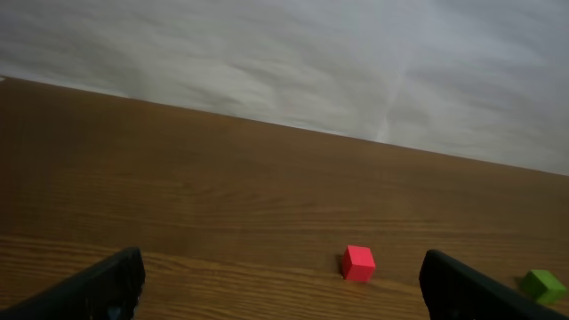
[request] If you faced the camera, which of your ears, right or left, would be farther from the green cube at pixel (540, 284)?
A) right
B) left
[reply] A)
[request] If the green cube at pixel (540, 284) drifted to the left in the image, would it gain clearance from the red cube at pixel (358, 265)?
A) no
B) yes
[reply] A)
